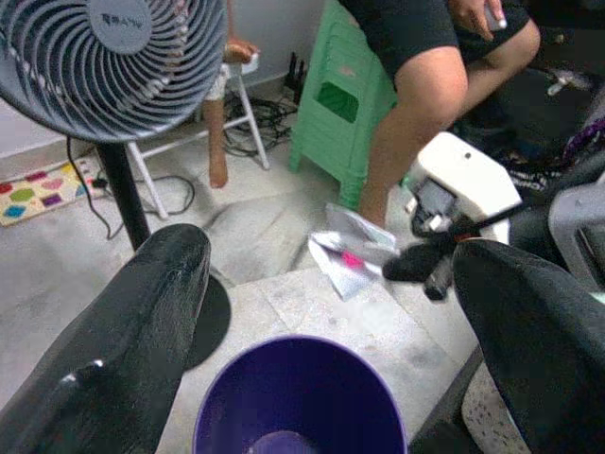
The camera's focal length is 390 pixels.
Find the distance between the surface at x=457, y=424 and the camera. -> 0.637 metres
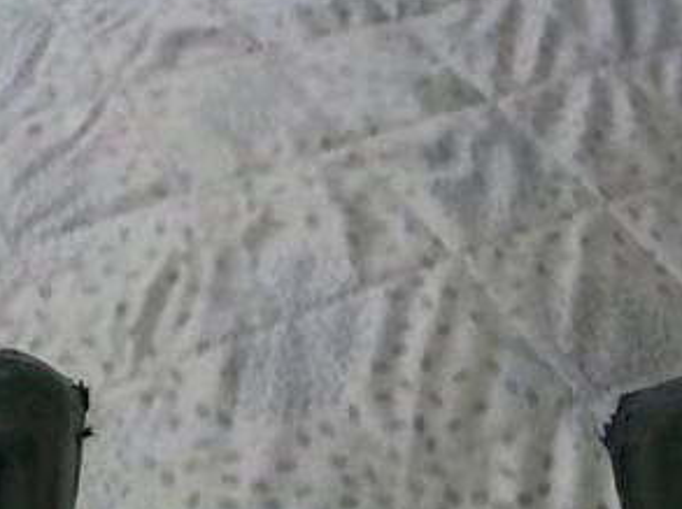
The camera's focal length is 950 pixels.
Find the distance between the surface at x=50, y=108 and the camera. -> 0.540 metres
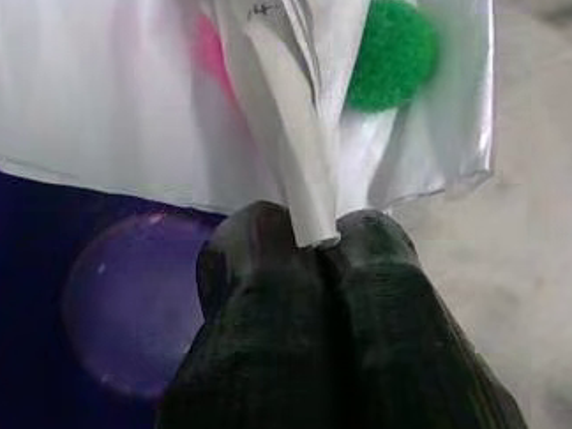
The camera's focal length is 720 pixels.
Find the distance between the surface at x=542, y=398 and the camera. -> 0.686 metres
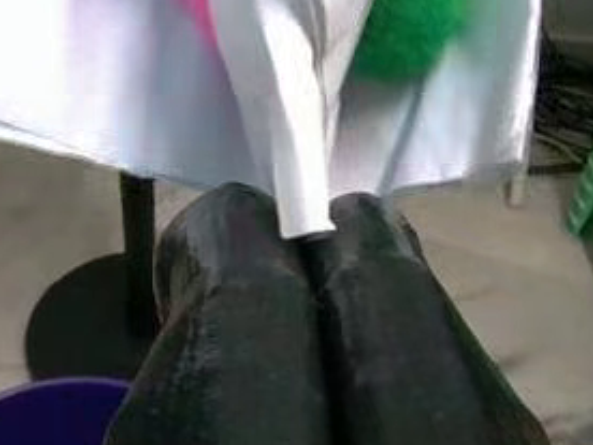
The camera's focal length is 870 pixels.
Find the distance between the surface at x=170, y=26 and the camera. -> 0.120 metres
